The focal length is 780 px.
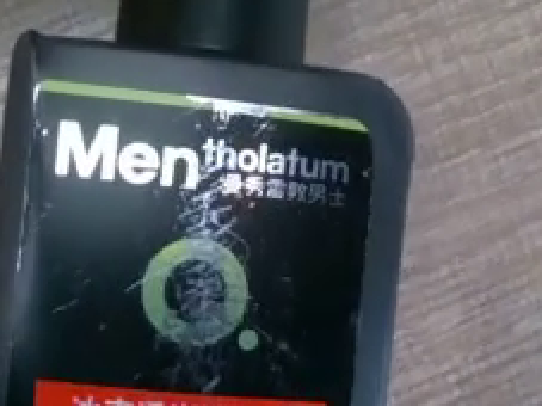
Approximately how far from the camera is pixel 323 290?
0.112 m

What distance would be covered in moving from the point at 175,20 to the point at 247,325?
0.150 ft

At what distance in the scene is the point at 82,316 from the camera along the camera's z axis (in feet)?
0.339

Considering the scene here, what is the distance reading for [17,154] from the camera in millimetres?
103

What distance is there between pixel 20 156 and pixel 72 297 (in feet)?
0.067

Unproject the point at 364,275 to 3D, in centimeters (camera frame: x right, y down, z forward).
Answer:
(1.3, 1.1, 11.3)

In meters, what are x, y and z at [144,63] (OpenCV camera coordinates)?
(-0.018, -0.019, 0.108)

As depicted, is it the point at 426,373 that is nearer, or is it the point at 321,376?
the point at 321,376

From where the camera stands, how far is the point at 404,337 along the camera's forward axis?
0.167m

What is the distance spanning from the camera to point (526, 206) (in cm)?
17.4

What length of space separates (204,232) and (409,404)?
8.1cm

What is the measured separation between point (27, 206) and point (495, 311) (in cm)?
10.9

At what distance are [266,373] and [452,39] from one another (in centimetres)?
9.4

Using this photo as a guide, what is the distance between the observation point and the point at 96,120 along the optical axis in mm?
106

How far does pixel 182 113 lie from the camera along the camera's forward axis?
0.356 ft

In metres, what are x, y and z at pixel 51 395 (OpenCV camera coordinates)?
(-0.030, 0.026, 0.102)

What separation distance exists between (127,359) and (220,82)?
4.1 centimetres

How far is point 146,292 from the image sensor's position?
0.106 meters

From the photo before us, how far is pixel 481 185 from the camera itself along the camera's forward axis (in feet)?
0.563
